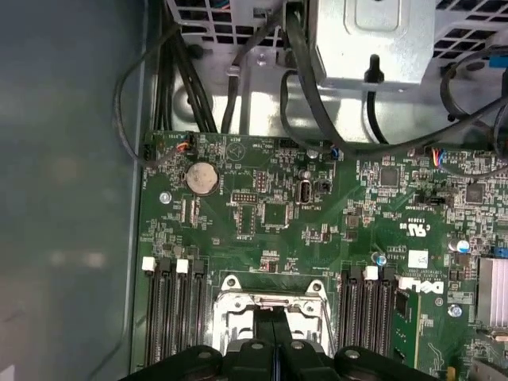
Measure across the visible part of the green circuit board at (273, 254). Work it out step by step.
Physical size ≈ 22.5 cm
Edge pixels: (137, 251), (478, 260)
Size in the image = √((478 - 137)² + (260 - 251)²) = 341 px
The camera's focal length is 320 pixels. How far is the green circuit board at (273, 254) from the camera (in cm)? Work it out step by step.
Depth = focal length · physical size / size in the image = 320 · 22.5 / 341 = 21.1 cm
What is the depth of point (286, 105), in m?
0.219
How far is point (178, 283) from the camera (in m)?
0.201
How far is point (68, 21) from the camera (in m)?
0.122
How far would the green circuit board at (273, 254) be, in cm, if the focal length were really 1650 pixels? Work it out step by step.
Depth = focal length · physical size / size in the image = 1650 · 22.5 / 341 = 108.9 cm
